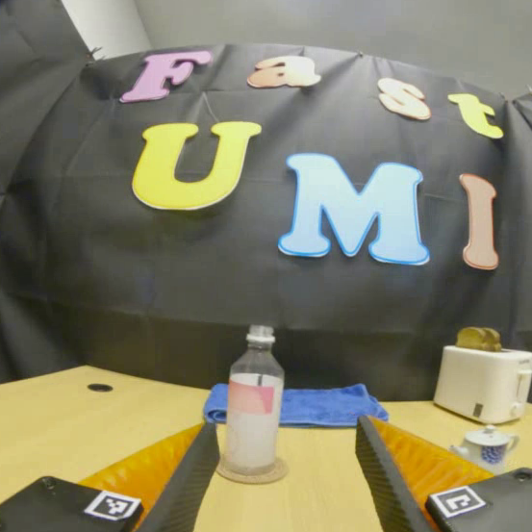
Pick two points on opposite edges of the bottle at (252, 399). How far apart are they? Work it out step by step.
Real size ≈ 6.5 cm
Endpoints: (227, 397), (281, 403)
Apparent size = sqrt((281 - 227)^2 + (403 - 397)^2) = 54 px
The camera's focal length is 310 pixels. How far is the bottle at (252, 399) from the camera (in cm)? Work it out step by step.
Distance = focal length * real size / apparent size = 310 * 6.5 / 54 = 37.3 cm
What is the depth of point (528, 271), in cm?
73.4
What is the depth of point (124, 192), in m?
0.739
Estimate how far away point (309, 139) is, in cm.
76.9
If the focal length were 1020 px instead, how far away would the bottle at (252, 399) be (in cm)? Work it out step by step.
Distance = focal length * real size / apparent size = 1020 * 6.5 / 54 = 122.8 cm
